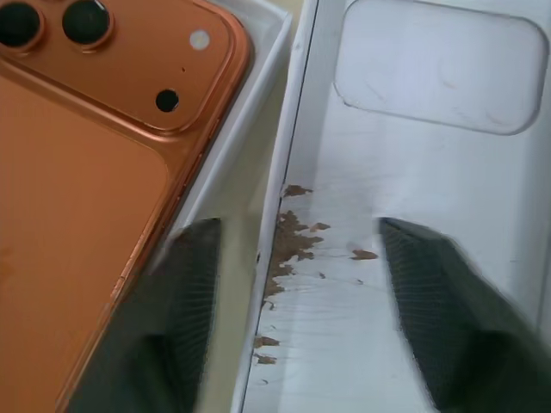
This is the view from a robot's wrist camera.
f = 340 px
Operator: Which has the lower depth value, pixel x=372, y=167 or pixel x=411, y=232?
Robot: pixel x=411, y=232
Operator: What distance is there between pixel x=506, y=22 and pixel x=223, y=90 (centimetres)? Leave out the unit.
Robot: 9.5
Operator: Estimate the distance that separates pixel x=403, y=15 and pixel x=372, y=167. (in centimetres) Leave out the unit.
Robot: 5.3
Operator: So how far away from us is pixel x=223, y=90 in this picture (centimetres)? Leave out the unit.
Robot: 9.9
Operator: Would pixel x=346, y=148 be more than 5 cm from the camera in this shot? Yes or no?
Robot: yes
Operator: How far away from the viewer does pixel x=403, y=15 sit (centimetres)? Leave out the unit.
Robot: 11.2
